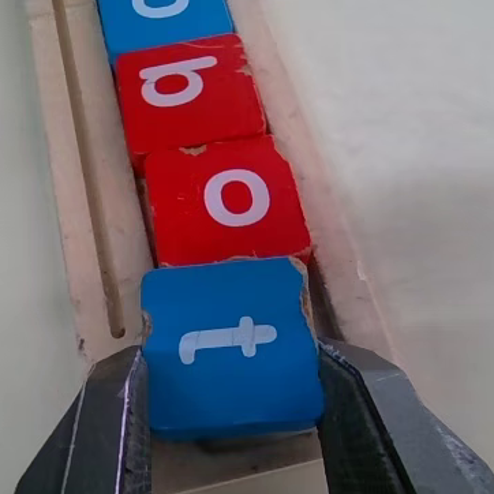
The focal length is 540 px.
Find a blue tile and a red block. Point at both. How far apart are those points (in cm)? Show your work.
Blue tile: pixel (231, 347), depth ≈ 9.3 cm
Red block: pixel (187, 94), depth ≈ 12.1 cm
Offset in the image plane ≈ 5.6 cm
Depth offset = 12.1 − 9.3 = 2.8 cm
Straight-line distance = √(offset in the image plane² + depth offset²) = √(5.6² + 2.8²) = 6.3 cm
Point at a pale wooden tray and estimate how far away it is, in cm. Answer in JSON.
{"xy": [105, 247], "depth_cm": 11.7}
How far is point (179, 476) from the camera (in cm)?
10.0
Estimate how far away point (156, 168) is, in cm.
11.5
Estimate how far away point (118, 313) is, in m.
0.112
